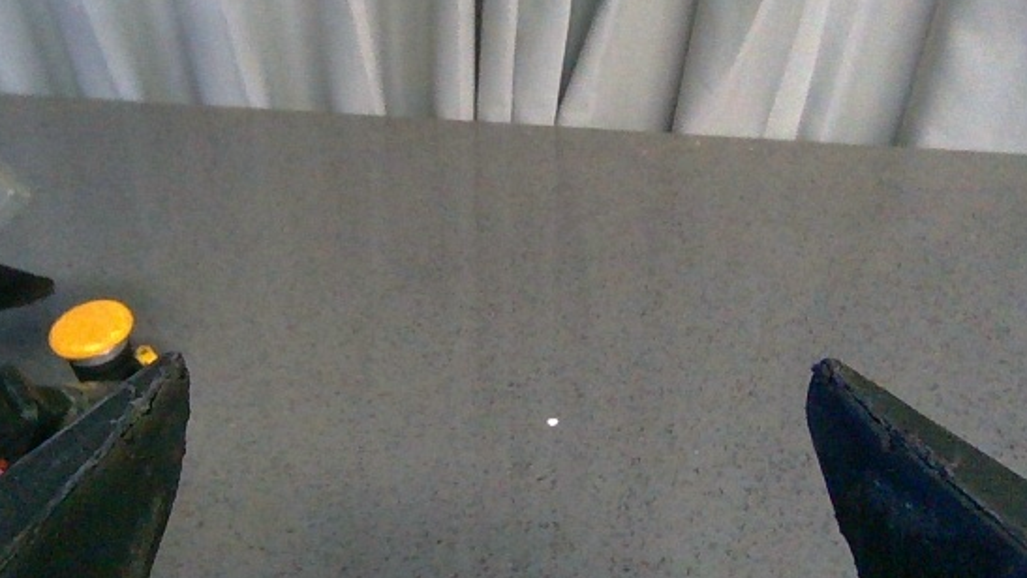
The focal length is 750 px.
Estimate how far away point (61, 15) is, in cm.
73.4
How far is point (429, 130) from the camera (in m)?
0.698
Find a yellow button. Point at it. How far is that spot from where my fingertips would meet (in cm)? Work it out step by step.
Where the fingertips would meet: pixel (496, 379), depth ~ 10.0 cm
Yellow button: pixel (96, 325), depth ~ 36.2 cm
Ahead = object depth - fingertip depth = 36.2 - 10.0 = 26.2 cm
Right of the fingertips ~ -17.4 cm
Down from the fingertips ~ 3.3 cm
Distance = sqrt(ahead**2 + right**2 + down**2) = sqrt(26.2**2 + (-17.4)**2 + 3.3**2) = 31.6 cm
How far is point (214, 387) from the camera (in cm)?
42.6
